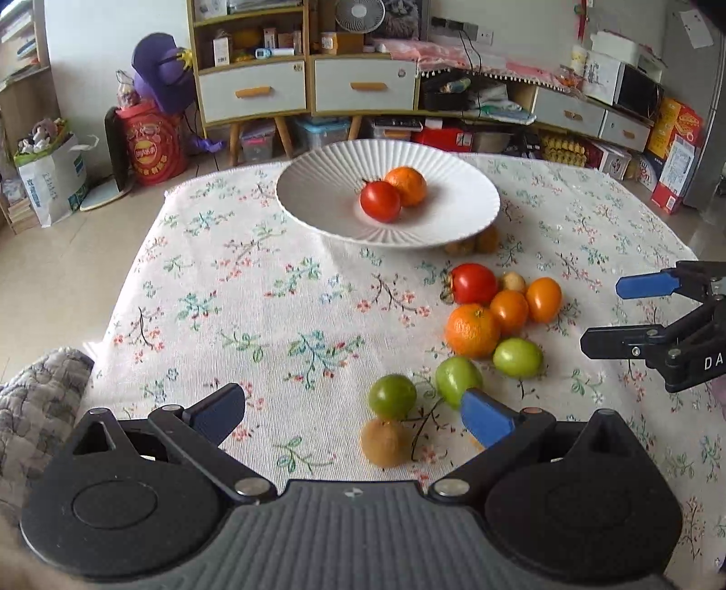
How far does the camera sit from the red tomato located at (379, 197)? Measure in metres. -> 0.286 metres
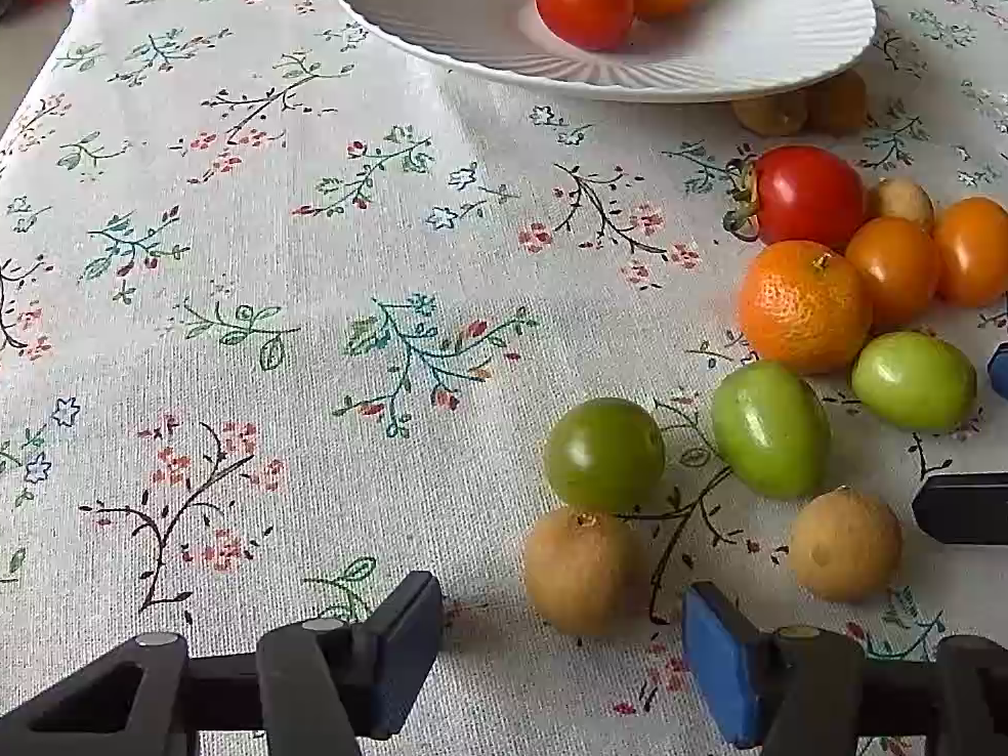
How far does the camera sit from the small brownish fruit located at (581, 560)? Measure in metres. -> 0.148 metres
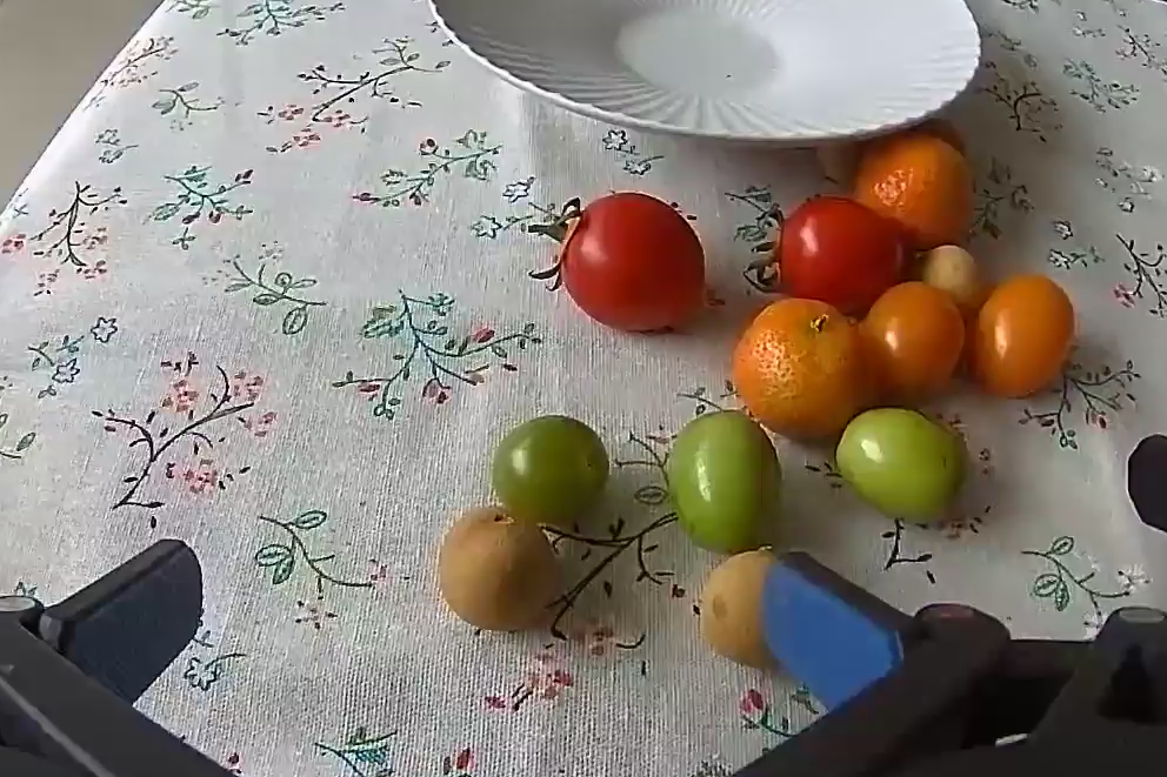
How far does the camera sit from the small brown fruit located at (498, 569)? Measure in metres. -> 0.181 metres
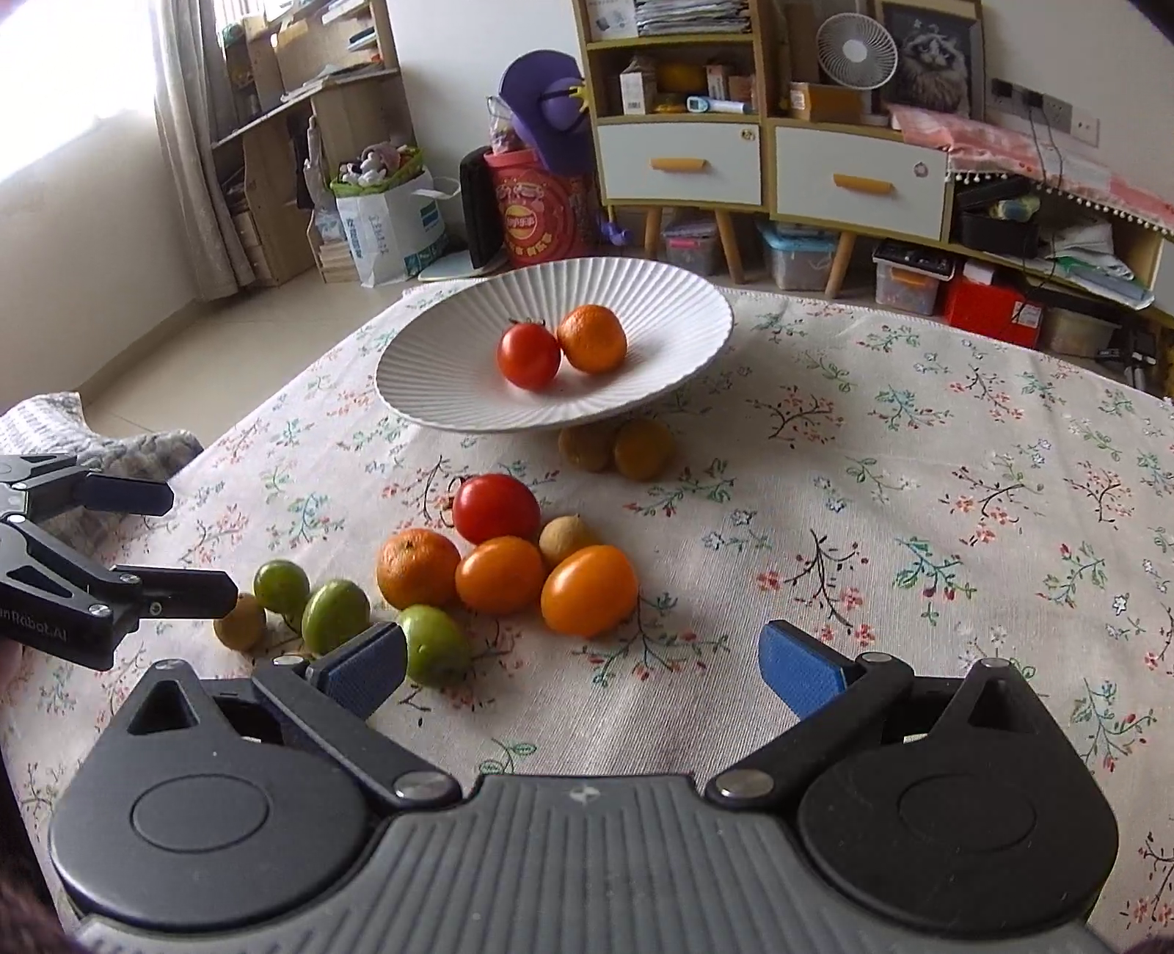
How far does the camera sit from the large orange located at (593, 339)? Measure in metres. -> 0.297 metres
